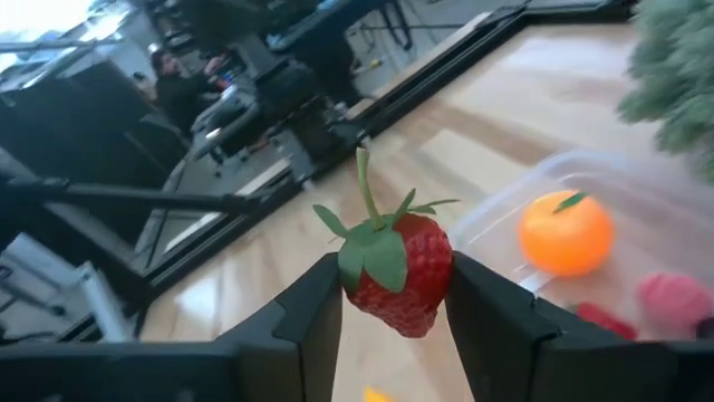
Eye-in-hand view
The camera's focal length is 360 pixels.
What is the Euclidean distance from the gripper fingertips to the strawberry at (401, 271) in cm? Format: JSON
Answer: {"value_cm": 2.3}
